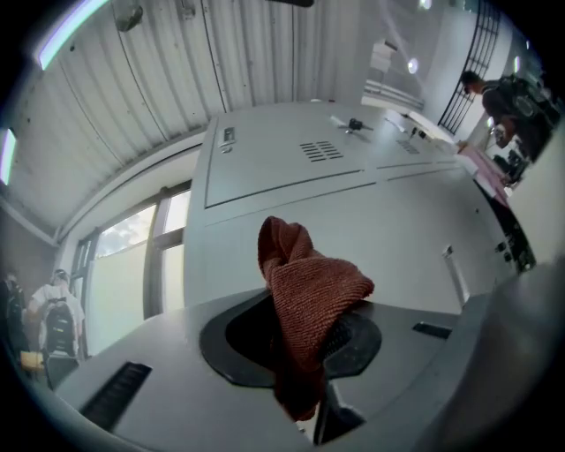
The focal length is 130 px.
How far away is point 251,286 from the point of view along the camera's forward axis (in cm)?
12.4

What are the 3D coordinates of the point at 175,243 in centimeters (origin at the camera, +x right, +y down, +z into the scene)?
(-93.9, 15.8, 96.2)

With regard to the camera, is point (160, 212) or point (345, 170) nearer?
point (345, 170)

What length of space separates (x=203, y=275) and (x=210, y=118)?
5.430 ft

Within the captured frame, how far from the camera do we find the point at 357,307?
0.063m

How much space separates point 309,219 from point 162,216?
1590 mm

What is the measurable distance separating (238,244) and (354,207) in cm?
15.4

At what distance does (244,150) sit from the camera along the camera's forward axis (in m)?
0.239

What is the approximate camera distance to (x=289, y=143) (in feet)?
0.804

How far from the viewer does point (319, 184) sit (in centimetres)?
18.6

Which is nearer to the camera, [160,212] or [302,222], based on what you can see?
[302,222]

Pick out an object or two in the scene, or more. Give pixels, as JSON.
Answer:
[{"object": "rust-red knitted cloth", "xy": [311, 290]}]

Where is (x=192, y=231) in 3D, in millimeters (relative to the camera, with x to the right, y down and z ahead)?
(-120, 9, 156)

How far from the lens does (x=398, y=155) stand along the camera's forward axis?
0.763 feet

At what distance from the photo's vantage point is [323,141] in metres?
0.248

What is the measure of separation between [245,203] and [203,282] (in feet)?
0.359

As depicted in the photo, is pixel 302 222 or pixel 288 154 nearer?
pixel 302 222

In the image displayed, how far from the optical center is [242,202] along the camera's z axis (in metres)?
0.175
